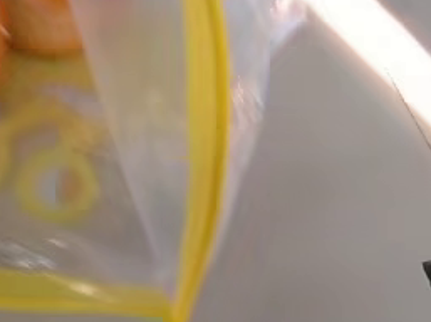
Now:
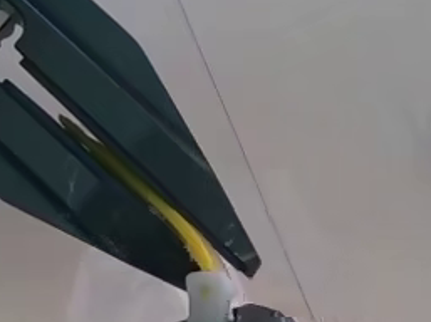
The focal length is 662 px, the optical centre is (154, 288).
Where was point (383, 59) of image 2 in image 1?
out of view
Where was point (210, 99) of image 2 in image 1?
out of view
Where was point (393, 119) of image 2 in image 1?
out of view
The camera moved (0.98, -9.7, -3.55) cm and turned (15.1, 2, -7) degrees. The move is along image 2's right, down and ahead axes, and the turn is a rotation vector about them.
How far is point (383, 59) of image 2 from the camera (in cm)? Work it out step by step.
Same point in image 1: out of view, so can't triangulate
Depth by eye ≈ 51.5 cm
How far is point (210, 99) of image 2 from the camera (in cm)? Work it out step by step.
Same point in image 1: out of view, so can't triangulate
Depth by eye ≈ 39.3 cm
